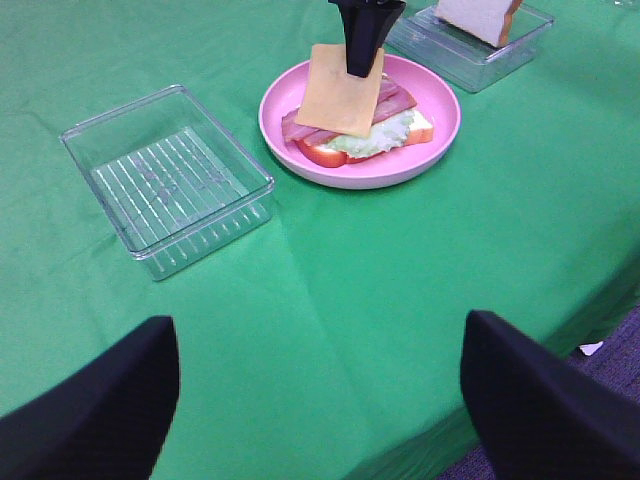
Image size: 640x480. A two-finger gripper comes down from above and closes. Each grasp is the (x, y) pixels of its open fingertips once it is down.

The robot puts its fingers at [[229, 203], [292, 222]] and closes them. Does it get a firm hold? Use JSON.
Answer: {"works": true}

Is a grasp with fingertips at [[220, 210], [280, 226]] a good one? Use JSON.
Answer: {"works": true}

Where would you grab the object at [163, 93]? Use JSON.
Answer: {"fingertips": [[214, 166], [246, 145]]}

